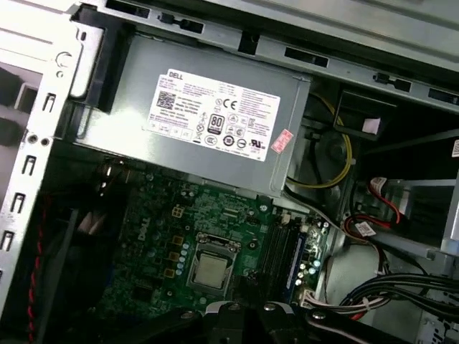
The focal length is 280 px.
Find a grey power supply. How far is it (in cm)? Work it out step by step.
Position in the image: (216, 119)
Edges: (118, 88), (294, 137)
Size in the image = √((294 - 118)² + (137 - 88)²) = 183 px
Actual size ≈ 11.2 cm
Distance from the camera = focal length · actual size / size in the image = 280 · 11.2 / 183 = 17.1 cm
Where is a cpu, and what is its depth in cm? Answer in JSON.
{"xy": [210, 271], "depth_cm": 30.2}
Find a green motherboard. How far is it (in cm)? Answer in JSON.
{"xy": [155, 244], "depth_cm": 30.7}
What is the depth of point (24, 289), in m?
0.17
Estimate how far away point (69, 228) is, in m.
0.17
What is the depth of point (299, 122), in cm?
17.5
